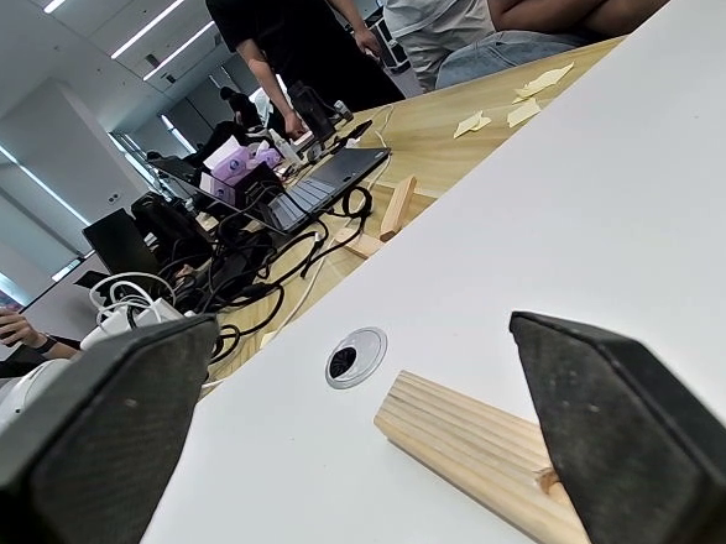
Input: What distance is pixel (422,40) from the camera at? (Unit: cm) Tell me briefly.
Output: The distance between the lens and pixel (422,40) is 156cm.
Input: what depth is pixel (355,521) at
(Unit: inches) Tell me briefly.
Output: The distance from the camera to pixel (355,521) is 7in.
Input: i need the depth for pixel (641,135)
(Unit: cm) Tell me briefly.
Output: Seen from the camera, pixel (641,135) lies at a depth of 29cm.
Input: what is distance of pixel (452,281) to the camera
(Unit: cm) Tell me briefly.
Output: The depth of pixel (452,281) is 29cm.
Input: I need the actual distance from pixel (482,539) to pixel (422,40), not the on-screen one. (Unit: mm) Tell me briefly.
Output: Between pixel (482,539) and pixel (422,40), the distance is 1748mm.
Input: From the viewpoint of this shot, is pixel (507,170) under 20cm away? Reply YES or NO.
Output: NO
